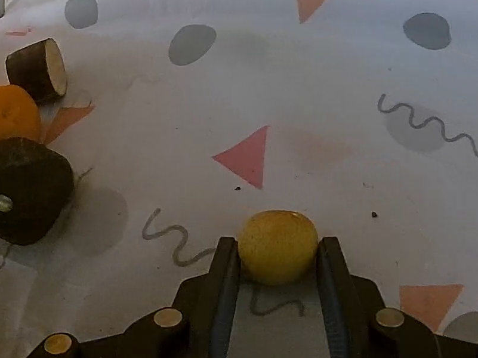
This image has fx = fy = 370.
In this image, the depth of the dark fruit seen at (26, 190) is roughly 12.0 centimetres.
The breadth of the small yellow fruit seen at (278, 254) is about 2.5 centimetres.
The direct distance between the small yellow fruit seen at (278, 254) and the dark fruit seen at (26, 190) works out to 10.1 centimetres.
Measured from the camera, the small yellow fruit seen at (278, 254) is 10.8 centimetres away.
